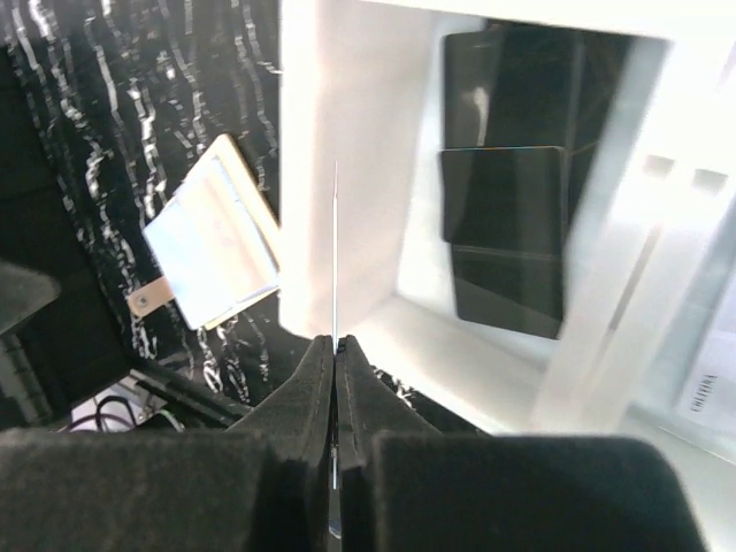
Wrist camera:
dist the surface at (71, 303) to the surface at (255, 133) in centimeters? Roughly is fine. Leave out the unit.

38

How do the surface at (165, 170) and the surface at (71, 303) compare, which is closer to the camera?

surface at (165, 170)

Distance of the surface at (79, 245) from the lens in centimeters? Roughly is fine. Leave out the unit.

55

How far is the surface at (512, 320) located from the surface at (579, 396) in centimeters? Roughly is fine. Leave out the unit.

9

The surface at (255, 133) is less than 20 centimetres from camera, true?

No.

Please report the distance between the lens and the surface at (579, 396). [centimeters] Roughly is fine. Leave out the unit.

14

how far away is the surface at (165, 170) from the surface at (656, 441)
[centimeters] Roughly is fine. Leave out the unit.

36

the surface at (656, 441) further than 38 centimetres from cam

No.

